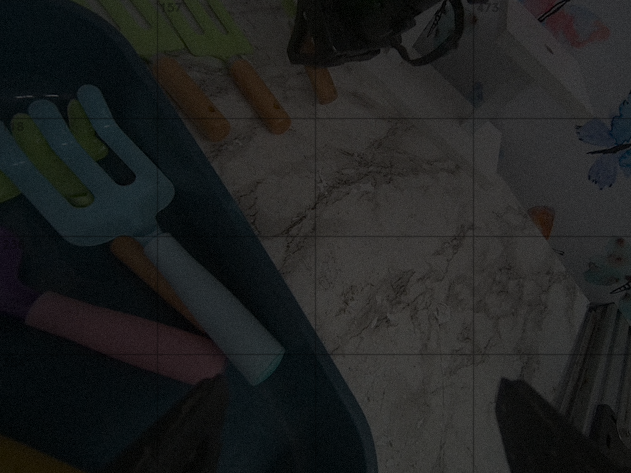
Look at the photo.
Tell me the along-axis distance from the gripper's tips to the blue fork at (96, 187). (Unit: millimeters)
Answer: 123
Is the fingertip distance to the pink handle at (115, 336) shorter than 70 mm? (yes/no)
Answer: no
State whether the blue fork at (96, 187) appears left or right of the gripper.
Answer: left
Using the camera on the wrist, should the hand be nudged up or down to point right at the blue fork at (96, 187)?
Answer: up
